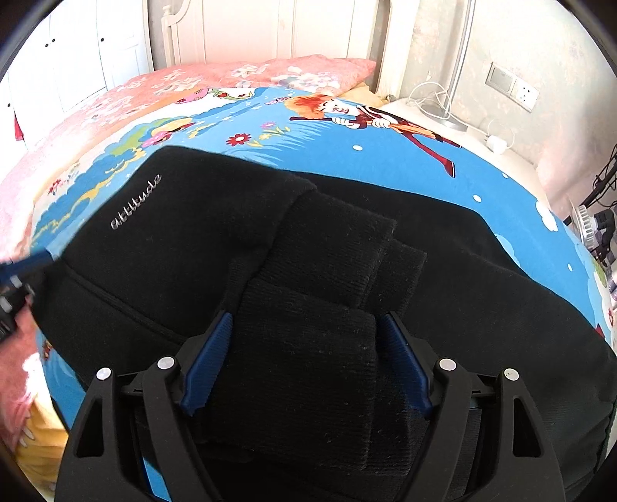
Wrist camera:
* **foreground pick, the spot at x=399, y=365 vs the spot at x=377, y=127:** the spot at x=399, y=365
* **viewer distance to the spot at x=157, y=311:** 11.1 centimetres
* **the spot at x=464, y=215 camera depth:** 17.5 centimetres
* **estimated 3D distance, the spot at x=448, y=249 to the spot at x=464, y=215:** 4.5 centimetres
